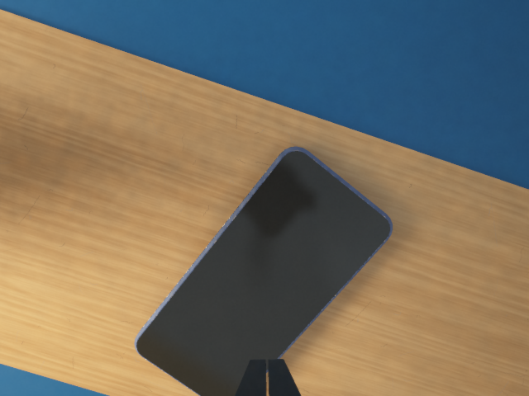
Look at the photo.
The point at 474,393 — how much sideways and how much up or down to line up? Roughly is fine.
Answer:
129 mm to the right, 82 mm down
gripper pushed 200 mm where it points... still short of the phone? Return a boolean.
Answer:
False
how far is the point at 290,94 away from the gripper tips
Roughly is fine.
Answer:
About 129 mm
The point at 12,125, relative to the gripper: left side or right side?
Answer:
Left
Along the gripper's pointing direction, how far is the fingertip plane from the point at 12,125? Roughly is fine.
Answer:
About 88 mm
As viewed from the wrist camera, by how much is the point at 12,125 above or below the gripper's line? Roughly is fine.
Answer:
79 mm up
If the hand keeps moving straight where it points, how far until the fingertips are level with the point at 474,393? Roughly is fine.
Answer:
About 81 mm
